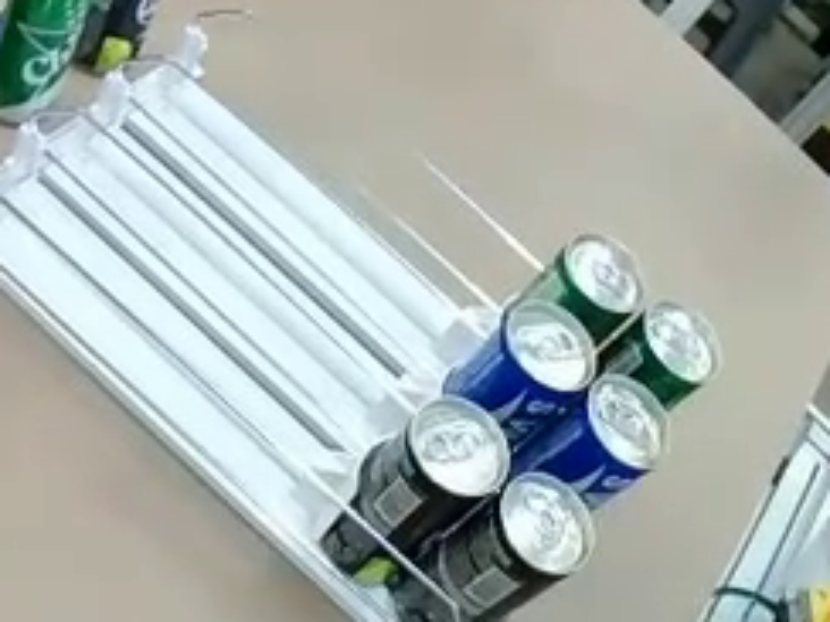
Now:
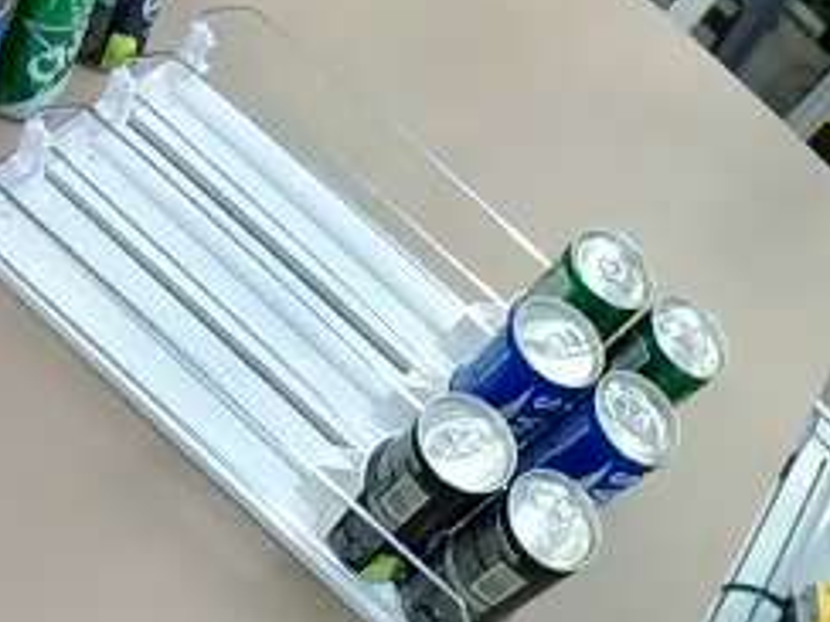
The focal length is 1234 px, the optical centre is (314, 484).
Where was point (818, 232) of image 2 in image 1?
[809, 237]
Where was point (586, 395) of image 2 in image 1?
[579, 399]
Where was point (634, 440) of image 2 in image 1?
[627, 443]
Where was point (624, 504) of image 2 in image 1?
[616, 508]
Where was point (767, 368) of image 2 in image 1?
[757, 372]
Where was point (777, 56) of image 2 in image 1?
[771, 60]
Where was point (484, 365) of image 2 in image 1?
[477, 368]
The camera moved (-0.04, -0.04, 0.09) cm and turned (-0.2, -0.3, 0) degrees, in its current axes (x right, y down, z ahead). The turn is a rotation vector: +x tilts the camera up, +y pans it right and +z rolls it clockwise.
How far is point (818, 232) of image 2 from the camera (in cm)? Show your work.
Match in image 1: (809, 237)
Lens distortion: too large to triangulate
Estimated depth ≈ 99.3 cm
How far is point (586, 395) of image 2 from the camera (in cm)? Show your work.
Match in image 1: (579, 399)
Lens distortion: small
Corrected for the turn = (579, 399) rotated by (0.2, 0.3, 0) degrees = (586, 395)
Parallax in x = 586 − 586 = 0 px, too small to triangulate
Estimated depth ≈ 59.9 cm
